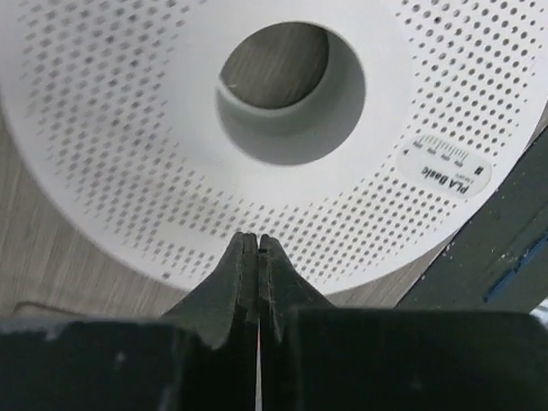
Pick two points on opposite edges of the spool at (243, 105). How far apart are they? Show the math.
Physical size ≈ 19.7 cm
Edges: (2, 105), (544, 105)
Size in the image = 544 − 2 = 542 px
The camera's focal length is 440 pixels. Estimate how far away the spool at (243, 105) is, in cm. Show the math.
Depth = focal length × physical size / size in the image = 440 × 19.7 / 542 = 16.0 cm
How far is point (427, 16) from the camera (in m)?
0.149
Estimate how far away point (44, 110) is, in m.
0.150
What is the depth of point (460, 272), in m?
0.306
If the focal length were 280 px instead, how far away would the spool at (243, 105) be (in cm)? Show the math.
Depth = focal length × physical size / size in the image = 280 × 19.7 / 542 = 10.2 cm
